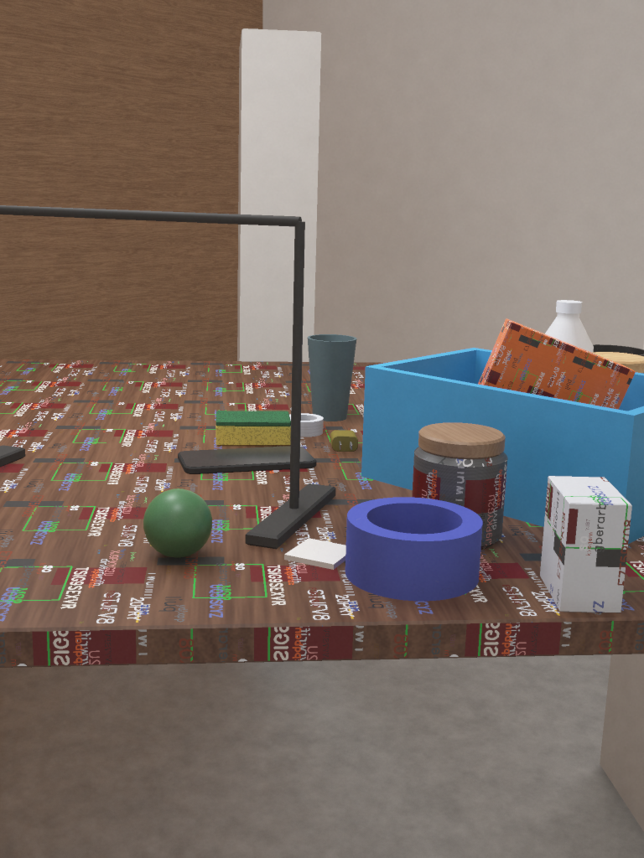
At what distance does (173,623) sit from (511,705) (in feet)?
5.60

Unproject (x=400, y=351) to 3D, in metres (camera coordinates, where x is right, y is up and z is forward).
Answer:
(0.342, 0.338, 4.338)

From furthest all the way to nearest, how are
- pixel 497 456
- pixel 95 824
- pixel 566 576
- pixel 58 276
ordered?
pixel 58 276
pixel 95 824
pixel 497 456
pixel 566 576

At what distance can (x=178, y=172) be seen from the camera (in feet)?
14.10

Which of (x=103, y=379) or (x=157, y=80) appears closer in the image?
(x=103, y=379)

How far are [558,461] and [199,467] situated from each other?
0.38m

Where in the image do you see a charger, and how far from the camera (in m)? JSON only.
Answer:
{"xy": [344, 441], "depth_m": 1.166}

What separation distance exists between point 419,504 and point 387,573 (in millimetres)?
95

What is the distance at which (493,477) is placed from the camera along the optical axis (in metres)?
0.84

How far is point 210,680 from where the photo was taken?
2.32m

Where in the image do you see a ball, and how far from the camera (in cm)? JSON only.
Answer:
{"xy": [178, 523], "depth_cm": 79.6}

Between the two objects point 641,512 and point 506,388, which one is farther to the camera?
point 506,388

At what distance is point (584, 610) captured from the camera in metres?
0.74

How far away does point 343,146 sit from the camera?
4351 mm

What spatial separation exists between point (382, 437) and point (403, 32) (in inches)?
135.44

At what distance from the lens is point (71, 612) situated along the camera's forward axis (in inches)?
28.16

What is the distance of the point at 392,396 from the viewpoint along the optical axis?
1.02 meters

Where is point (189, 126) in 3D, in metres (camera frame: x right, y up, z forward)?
(-0.575, 1.307, 4.301)

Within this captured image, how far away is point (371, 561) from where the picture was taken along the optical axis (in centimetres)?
75.8
